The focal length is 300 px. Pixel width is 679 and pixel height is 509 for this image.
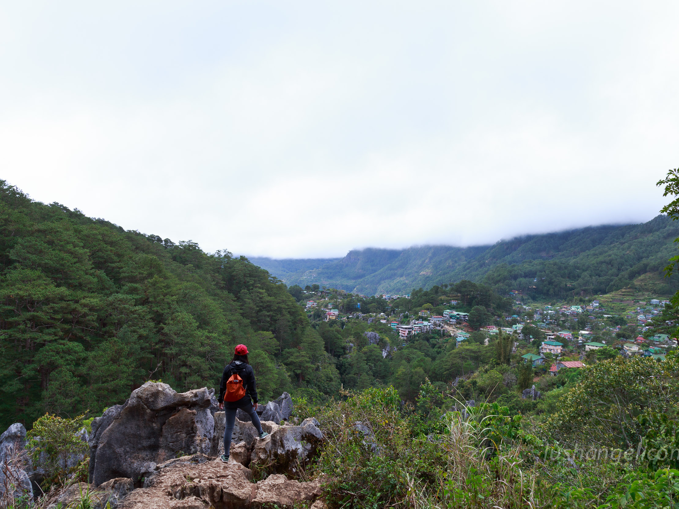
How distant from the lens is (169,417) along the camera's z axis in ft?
23.7

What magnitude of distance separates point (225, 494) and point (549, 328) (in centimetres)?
7892

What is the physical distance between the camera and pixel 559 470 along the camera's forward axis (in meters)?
3.27

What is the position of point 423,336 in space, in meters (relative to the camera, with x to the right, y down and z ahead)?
(17.12, 16.75, 59.01)

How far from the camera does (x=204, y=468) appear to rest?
4375mm

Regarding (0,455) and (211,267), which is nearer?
(0,455)

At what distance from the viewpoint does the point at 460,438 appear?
3.26 metres

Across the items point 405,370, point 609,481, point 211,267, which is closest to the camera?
point 609,481

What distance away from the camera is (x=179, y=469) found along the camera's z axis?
457 cm

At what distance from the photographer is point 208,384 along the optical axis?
61.1 feet

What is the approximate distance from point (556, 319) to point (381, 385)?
5870cm

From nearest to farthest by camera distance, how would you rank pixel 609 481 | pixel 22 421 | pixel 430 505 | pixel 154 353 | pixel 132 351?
pixel 430 505 < pixel 609 481 < pixel 22 421 < pixel 132 351 < pixel 154 353

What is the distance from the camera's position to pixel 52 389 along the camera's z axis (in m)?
12.7

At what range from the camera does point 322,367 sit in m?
36.1

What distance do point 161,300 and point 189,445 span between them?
17460 millimetres

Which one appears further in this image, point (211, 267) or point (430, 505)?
point (211, 267)

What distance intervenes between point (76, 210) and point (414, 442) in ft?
152

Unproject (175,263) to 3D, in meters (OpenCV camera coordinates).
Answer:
(-19.55, 1.11, 36.41)

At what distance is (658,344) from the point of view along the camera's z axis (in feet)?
129

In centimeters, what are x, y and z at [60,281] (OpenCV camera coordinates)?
(-1609, 160, 1781)

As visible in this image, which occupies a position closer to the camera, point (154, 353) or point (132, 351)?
point (132, 351)

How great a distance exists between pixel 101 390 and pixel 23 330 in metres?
4.81

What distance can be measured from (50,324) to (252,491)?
59.7 ft
